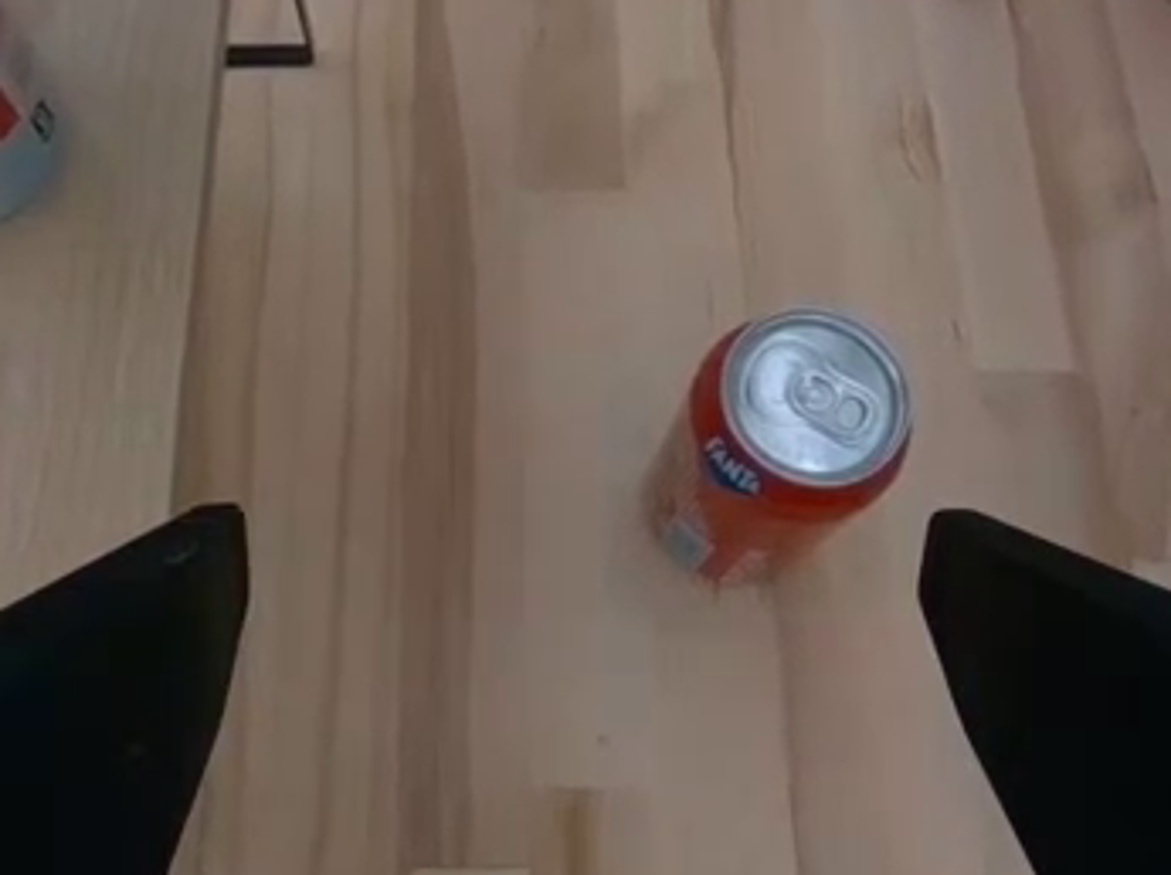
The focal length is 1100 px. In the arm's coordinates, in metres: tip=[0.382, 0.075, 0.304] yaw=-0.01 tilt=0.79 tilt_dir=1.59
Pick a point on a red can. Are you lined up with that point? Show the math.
Red can: pixel (778, 459)
Going straight down, the gripper lands at: (554, 801)
Error right in the picture ≈ 0.063 m
Error up in the picture ≈ 0.081 m
Picture right, in the arm's axes = (cos(yaw), sin(yaw)) = (cos(-0.01), sin(-0.01)) = (1.000, -0.010)
Picture up, in the arm's axes = (-sin(yaw), cos(yaw)) = (0.010, 1.000)
Move = error right × picture right + error up × picture up = 0.063 × (1.000, -0.010) + 0.081 × (0.010, 1.000) = (0.064, 0.080) m
Target = tip + move = (0.382, 0.075) + (0.064, 0.080) = (0.446, 0.155) m
Distance to move = √(0.064² + 0.080²) = 0.102 m
Lined up (within 0.02 m)? 0.102 ≥ 0.02, so no
